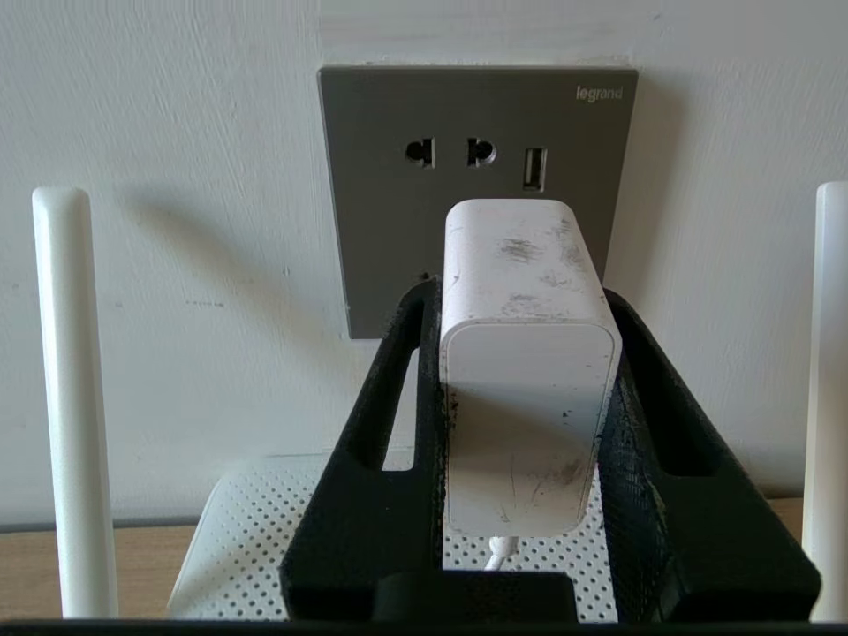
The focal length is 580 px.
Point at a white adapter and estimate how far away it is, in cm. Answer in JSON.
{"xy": [528, 372], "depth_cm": 9.5}
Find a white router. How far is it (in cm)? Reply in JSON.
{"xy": [253, 531], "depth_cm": 21.6}
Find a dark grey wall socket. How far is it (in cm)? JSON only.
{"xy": [478, 177], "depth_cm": 17.1}
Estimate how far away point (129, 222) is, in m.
0.179
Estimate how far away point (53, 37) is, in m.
0.153
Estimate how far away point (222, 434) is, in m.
0.227
